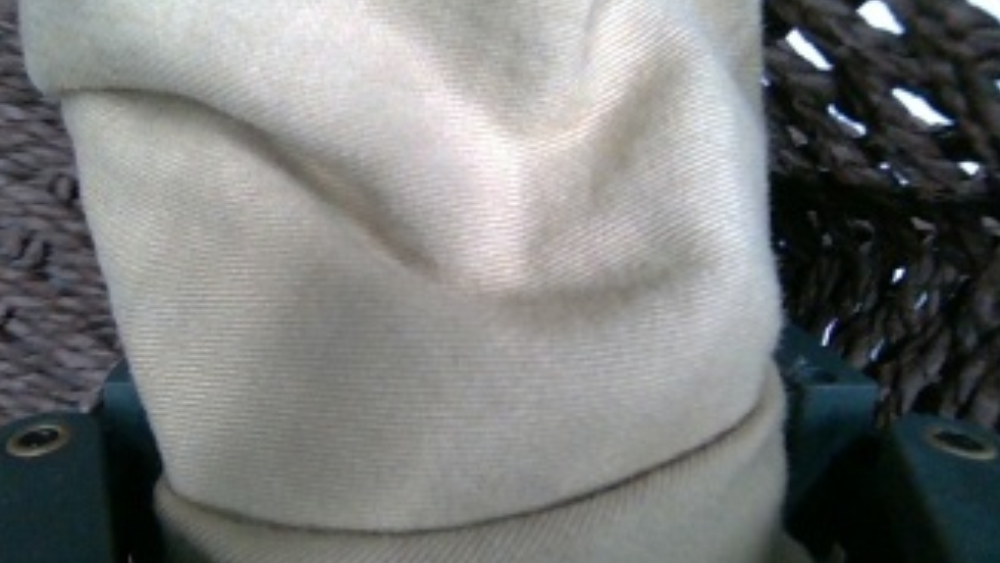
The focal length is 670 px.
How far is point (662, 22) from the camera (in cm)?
6.2
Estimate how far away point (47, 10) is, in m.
0.063
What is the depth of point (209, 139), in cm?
6.3
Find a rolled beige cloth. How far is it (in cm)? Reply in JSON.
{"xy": [423, 276], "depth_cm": 6.2}
